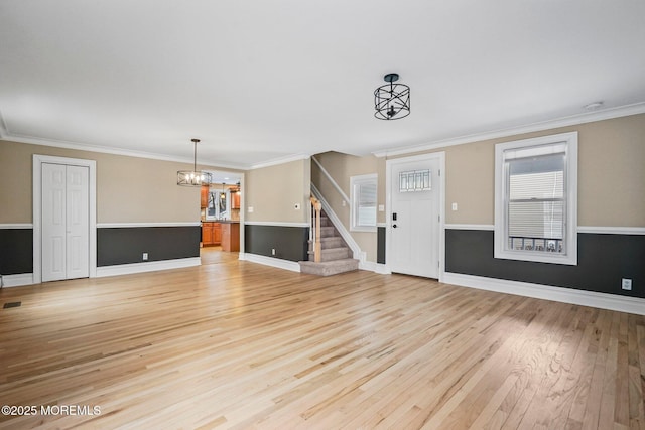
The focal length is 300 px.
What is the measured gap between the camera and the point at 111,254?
5863 mm

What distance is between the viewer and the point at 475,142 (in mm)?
4957

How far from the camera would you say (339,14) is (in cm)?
199

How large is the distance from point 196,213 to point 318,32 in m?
5.74

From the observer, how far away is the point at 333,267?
603cm

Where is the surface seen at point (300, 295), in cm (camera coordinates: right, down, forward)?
(-32, 119, 446)

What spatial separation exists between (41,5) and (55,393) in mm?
2492

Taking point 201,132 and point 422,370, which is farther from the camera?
point 201,132

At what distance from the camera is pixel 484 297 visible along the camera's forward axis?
4.36 m

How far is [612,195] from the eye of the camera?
149 inches

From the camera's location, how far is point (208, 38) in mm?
2262

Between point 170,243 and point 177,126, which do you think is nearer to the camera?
point 177,126

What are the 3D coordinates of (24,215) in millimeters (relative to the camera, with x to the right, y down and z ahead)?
(-4973, 0, 5062)

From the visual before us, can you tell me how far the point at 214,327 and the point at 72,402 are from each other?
1.33m

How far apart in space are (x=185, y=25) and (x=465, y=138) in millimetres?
4411

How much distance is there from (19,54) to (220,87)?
1556 millimetres

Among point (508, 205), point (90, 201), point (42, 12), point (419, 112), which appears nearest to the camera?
point (42, 12)

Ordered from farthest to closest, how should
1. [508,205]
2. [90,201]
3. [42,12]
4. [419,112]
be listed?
[90,201], [508,205], [419,112], [42,12]

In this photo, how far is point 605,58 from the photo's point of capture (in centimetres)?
254

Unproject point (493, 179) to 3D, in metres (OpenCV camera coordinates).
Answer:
(2.68, -0.55, 4.76)

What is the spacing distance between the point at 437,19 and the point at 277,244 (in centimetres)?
575

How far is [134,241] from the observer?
20.1 feet

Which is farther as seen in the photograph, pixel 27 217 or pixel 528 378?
pixel 27 217
